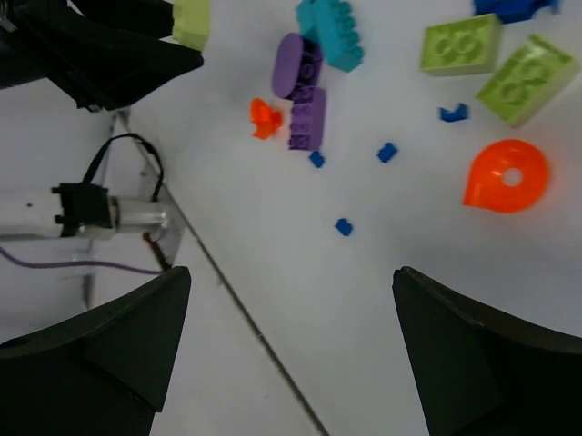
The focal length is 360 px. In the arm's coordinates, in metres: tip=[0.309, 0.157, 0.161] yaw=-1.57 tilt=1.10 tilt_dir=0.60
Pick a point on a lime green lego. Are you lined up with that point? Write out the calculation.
Lime green lego: at (461, 47)
Where the gripper would land if it went straight down: (464, 246)
Error right in the image ≈ 0.006 m
Error up in the image ≈ 0.140 m
Image right, in the arm's axes = (cos(yaw), sin(yaw)) = (cos(-1.57), sin(-1.57)) = (0.001, -1.000)
Image up, in the arm's axes = (-sin(yaw), cos(yaw)) = (1.000, 0.001)
Move = error right * image right + error up * image up = 0.006 * (0.001, -1.000) + 0.140 * (1.000, 0.001) = (0.140, -0.006) m
Target = tip + move = (0.309, 0.157) + (0.140, -0.006) = (0.449, 0.151) m
Length of the move = sqrt(0.140^2 + (-0.006)^2) = 0.140 m
Lined up (within 0.02 m)? 0.140 >= 0.02, so no
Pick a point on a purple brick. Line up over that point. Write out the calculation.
Purple brick: at (307, 113)
Where the gripper would land if it went straight down: (464, 246)
Error right in the image ≈ -0.142 m
Error up in the image ≈ 0.124 m
Image right, in the arm's axes = (cos(yaw), sin(yaw)) = (cos(-1.57), sin(-1.57)) = (0.001, -1.000)
Image up, in the arm's axes = (-sin(yaw), cos(yaw)) = (1.000, 0.001)
Move = error right * image right + error up * image up = -0.142 * (0.001, -1.000) + 0.124 * (1.000, 0.001) = (0.124, 0.142) m
Target = tip + move = (0.309, 0.157) + (0.124, 0.142) = (0.433, 0.299) m
Length of the move = sqrt(0.124^2 + 0.142^2) = 0.189 m
Lined up before the move (within 0.02 m)? 0.189 >= 0.02, so no
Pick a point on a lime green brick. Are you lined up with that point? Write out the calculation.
Lime green brick: at (538, 70)
Where the gripper would land if it went straight down: (464, 246)
Error right in the image ≈ 0.052 m
Error up in the image ≈ 0.111 m
Image right, in the arm's axes = (cos(yaw), sin(yaw)) = (cos(-1.57), sin(-1.57)) = (0.001, -1.000)
Image up, in the arm's axes = (-sin(yaw), cos(yaw)) = (1.000, 0.001)
Move = error right * image right + error up * image up = 0.052 * (0.001, -1.000) + 0.111 * (1.000, 0.001) = (0.111, -0.052) m
Target = tip + move = (0.309, 0.157) + (0.111, -0.052) = (0.420, 0.105) m
Length of the move = sqrt(0.111^2 + (-0.052)^2) = 0.123 m
Lined up (within 0.02 m)? 0.123 >= 0.02, so no
